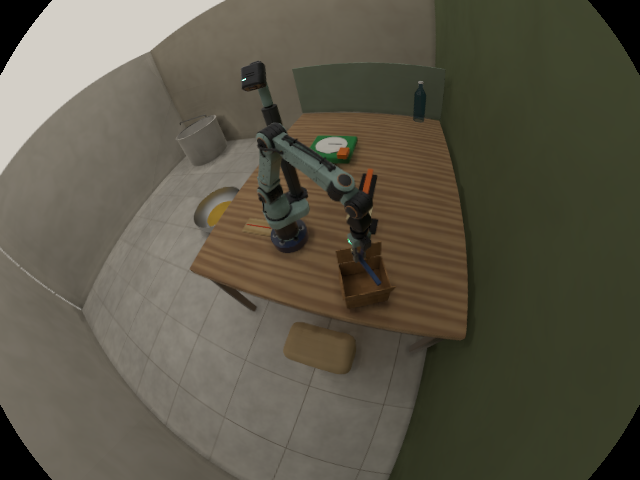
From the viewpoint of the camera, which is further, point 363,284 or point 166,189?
point 166,189

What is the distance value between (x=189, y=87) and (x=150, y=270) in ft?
10.15

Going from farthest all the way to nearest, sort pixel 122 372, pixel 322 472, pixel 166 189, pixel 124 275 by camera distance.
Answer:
pixel 166 189 → pixel 124 275 → pixel 122 372 → pixel 322 472

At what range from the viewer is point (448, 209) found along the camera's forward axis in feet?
3.09

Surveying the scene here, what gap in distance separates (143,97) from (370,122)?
3904 mm

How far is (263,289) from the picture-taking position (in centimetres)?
86.2

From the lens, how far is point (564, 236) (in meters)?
0.25

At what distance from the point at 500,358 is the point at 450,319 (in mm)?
262

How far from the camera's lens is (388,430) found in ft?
3.04

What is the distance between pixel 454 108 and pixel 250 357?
2.34 m

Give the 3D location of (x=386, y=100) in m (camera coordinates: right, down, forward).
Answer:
(0.578, -1.212, 1.553)

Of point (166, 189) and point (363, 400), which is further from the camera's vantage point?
point (166, 189)

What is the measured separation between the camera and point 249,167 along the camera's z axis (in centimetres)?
277.7

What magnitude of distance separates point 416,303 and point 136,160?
4.33 metres

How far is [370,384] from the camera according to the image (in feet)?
3.73

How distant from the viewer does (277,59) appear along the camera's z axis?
2.10 metres

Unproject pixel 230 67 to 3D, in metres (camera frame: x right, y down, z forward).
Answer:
(-1.312, -2.528, 2.276)

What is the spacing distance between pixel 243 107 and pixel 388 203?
10.153 ft

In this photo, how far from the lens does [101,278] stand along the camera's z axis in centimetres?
212.2

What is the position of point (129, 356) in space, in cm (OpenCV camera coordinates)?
(-197.9, 121.0, 139.2)

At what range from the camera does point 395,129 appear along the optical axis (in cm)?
145.6

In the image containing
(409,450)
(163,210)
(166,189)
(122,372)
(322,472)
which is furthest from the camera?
(166,189)

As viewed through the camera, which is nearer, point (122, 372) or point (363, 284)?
point (363, 284)
